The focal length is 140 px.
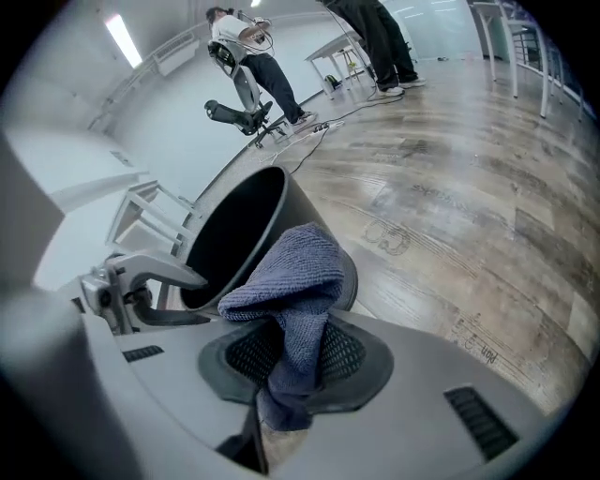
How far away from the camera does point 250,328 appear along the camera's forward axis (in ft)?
0.23

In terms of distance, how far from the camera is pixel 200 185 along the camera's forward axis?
2787 millimetres

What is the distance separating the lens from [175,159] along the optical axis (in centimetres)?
224.1

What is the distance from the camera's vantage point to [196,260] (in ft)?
0.65

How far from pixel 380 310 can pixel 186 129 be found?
3923 millimetres

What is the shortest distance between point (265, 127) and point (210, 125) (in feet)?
4.98

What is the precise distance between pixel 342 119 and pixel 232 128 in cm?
293.6

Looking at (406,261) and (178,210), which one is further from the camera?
(178,210)

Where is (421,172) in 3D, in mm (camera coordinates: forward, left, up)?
(314, -360, 192)

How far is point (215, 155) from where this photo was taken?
8.706 feet

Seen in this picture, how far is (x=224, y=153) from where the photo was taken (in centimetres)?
274.1

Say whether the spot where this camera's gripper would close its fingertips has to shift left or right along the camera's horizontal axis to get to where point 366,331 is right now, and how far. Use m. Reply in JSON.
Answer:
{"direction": "right", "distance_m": 0.044}

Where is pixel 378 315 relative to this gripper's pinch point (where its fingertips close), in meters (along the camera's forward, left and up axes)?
(0.123, -0.160, -0.093)

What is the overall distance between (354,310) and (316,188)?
44.9 cm

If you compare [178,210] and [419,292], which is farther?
[178,210]

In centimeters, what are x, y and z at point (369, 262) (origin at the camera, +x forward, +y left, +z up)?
(29.3, -15.9, -5.2)

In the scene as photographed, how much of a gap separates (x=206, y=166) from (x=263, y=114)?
6.064ft

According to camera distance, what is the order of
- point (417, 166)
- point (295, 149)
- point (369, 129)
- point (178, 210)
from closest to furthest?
point (417, 166) < point (369, 129) < point (295, 149) < point (178, 210)

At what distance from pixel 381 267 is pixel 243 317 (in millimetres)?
287

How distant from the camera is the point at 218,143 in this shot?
101.18 inches

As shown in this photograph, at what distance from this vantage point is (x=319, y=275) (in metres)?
0.07

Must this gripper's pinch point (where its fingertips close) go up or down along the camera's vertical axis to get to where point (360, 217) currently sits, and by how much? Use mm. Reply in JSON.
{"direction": "up", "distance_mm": 110}

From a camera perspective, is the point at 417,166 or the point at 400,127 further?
the point at 400,127

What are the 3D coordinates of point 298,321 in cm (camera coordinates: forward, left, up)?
(8.0, 0.0, -5.1)

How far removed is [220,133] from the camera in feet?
8.11

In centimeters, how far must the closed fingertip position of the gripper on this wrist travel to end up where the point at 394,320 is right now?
23.1

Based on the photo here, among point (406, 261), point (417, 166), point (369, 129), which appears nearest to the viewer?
point (406, 261)
